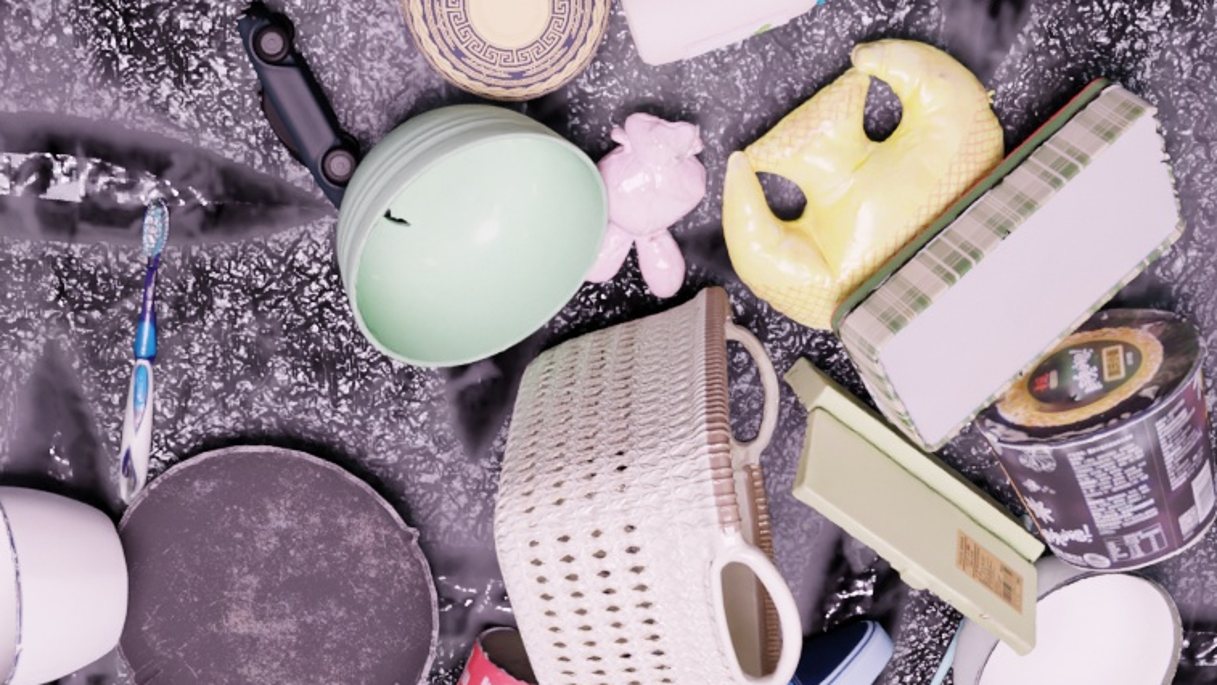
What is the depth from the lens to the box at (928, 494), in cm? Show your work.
Opposite edges: (784, 379), (1035, 568)
True size across the view ~ 18.7 cm
Apparent size = sqrt((1035 - 784)**2 + (568 - 379)**2) = 314 px
Focal length ~ 1480 px
Distance = focal length * true size / apparent size = 1480 * 18.7 / 314 = 88.1 cm
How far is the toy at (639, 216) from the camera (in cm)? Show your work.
Opposite edges: (645, 112), (606, 282)
True size across the view ~ 9.7 cm
Apparent size = sqrt((645 - 606)**2 + (282 - 112)**2) = 174 px
Distance = focal length * true size / apparent size = 1480 * 9.7 / 174 = 82.5 cm
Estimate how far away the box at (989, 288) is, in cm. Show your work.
Opposite edges: (869, 392), (1161, 133)
True size across the view ~ 21.7 cm
Apparent size = sqrt((1161 - 869)**2 + (392 - 133)**2) = 390 px
Distance = focal length * true size / apparent size = 1480 * 21.7 / 390 = 82.3 cm
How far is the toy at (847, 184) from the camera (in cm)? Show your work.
Opposite edges: (959, 62), (743, 281)
True size across the view ~ 17.2 cm
Apparent size = sqrt((959 - 743)**2 + (281 - 62)**2) = 308 px
Distance = focal length * true size / apparent size = 1480 * 17.2 / 308 = 82.6 cm
